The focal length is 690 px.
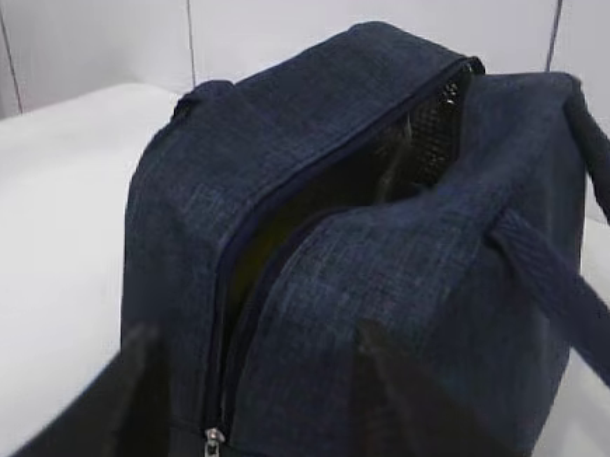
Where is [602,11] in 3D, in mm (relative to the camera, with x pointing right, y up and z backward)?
(205, 150, -493)

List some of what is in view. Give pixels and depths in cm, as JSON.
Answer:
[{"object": "bag", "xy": [397, 279], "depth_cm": 19.2}]

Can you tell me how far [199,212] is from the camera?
218 mm

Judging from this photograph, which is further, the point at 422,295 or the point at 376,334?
the point at 422,295

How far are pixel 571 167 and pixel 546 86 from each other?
36mm

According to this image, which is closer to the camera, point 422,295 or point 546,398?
point 422,295

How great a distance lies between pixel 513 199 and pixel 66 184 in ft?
1.607

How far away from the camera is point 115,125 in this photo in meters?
0.739

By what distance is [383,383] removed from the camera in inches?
3.75

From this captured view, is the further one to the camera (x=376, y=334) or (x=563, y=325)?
(x=563, y=325)

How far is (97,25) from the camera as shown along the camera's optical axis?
0.861m

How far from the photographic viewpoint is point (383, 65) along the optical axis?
1.008ft

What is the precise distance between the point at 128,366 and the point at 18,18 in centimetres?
100.2

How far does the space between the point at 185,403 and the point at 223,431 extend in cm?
1.7

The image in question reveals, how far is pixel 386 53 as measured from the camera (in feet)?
1.032

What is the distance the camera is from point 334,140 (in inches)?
10.17

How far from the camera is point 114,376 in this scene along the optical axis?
0.096 meters

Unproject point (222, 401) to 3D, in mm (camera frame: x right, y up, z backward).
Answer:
(-28, -58, -231)
